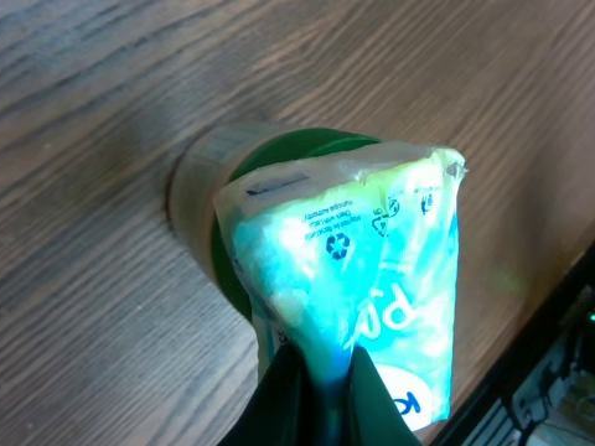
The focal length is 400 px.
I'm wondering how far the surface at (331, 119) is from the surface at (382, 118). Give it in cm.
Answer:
3.2 centimeters.
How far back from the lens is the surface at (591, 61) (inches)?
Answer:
11.3 inches.
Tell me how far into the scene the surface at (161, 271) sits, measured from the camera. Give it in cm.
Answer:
17.5 centimeters.
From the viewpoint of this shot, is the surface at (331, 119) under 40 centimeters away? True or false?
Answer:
True.
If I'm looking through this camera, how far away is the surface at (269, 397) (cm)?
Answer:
6.8 centimeters.
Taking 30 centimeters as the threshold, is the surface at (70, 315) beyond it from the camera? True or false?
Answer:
False.
